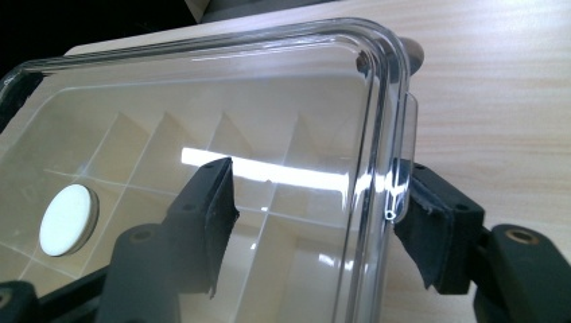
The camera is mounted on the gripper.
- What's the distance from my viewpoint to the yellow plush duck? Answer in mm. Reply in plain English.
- I can't see the yellow plush duck here.
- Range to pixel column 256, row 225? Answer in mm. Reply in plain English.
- Its depth is about 202 mm.
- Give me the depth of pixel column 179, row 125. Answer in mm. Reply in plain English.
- 232 mm from the camera.
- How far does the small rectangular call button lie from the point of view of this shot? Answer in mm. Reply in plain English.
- No small rectangular call button in view, so I can't say.
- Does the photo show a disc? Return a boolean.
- True
